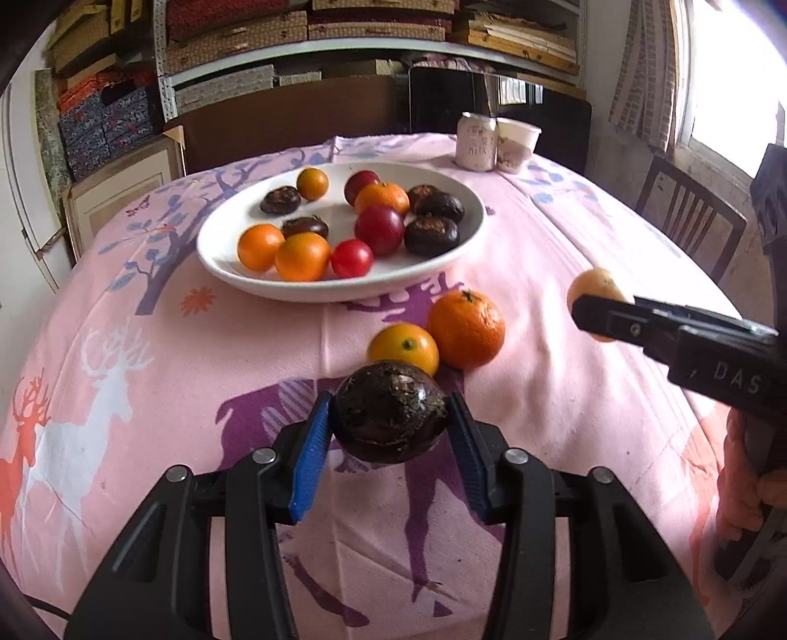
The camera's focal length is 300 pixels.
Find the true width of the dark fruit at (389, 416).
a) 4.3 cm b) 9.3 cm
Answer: a) 4.3 cm
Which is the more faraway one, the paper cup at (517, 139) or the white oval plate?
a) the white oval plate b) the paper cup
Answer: b) the paper cup
